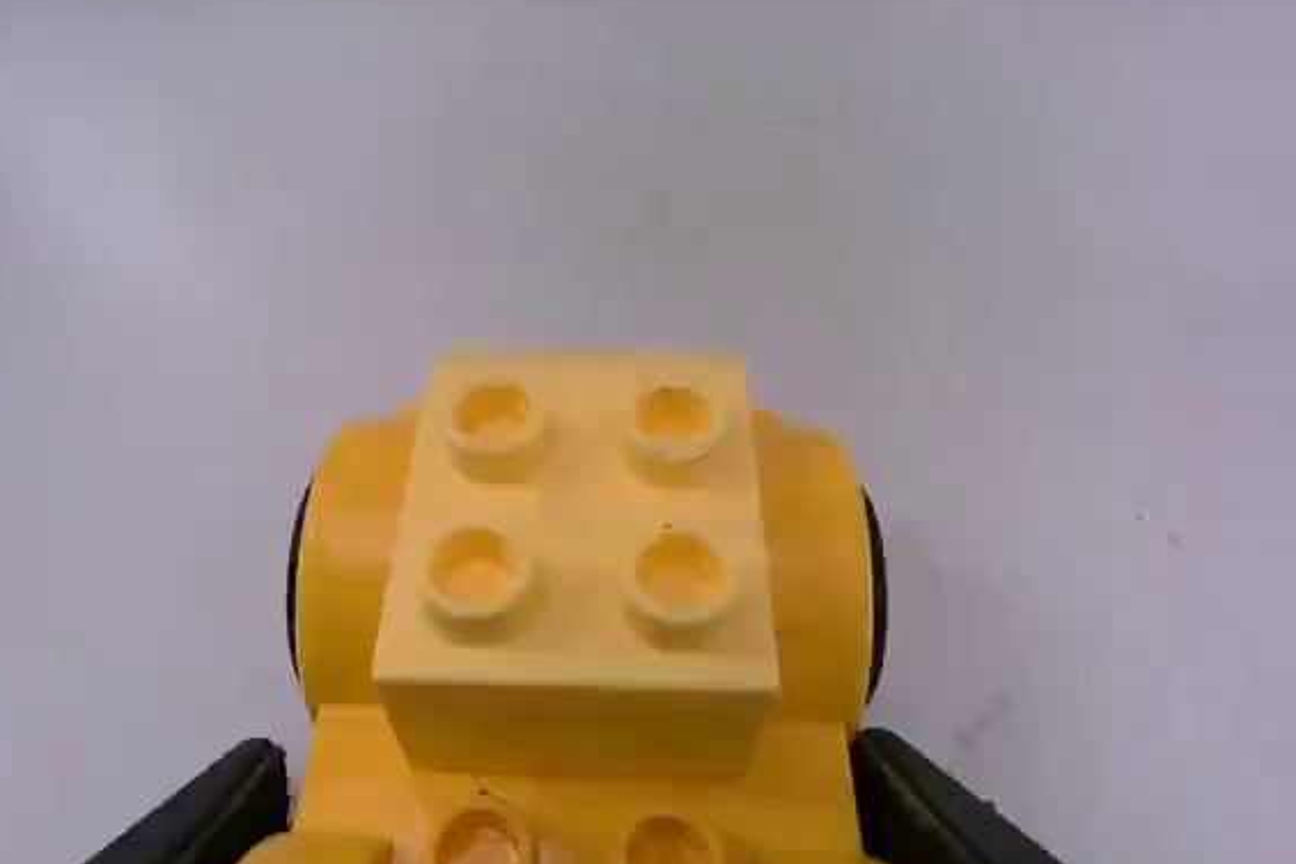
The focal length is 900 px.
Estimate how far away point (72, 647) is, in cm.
11.7
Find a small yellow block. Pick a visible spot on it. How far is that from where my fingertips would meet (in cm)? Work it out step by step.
Where the fingertips would meet: at (571, 786), depth ~ 9.5 cm
Small yellow block: at (574, 624), depth ~ 7.3 cm
Forward = object depth - fingertip depth = 7.3 - 9.5 = -2.2 cm
Right of the fingertips ~ 0.0 cm
Down from the fingertips ~ -2.1 cm
Total distance = sqrt(forward**2 + right**2 + down**2) = sqrt((-2.2)**2 + 0.0**2 + (-2.1)**2) = 3.0 cm
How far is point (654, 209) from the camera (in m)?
0.169
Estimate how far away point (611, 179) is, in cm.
17.4
